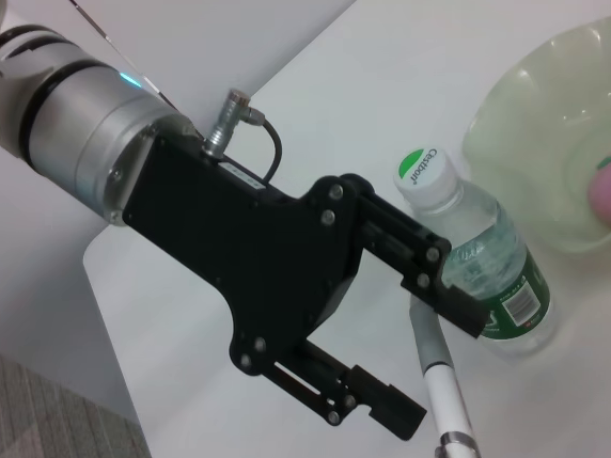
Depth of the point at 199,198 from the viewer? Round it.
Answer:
0.26 m from the camera.
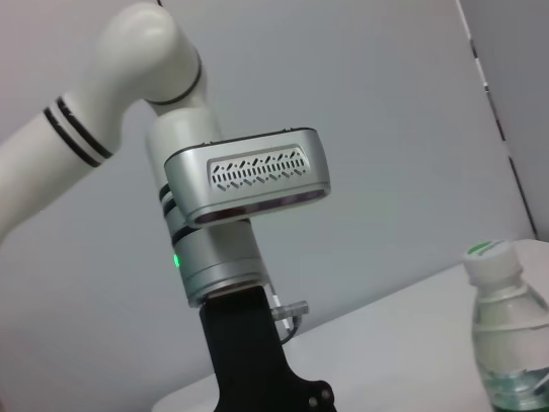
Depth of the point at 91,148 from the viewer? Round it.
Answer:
0.50 m from the camera.
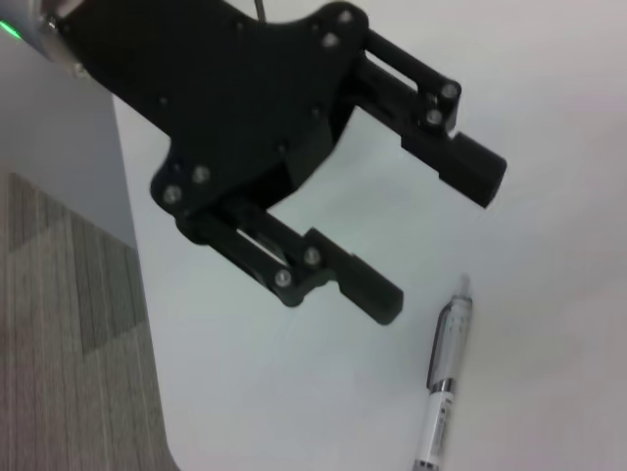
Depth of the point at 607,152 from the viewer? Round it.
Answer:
0.32 m from the camera.
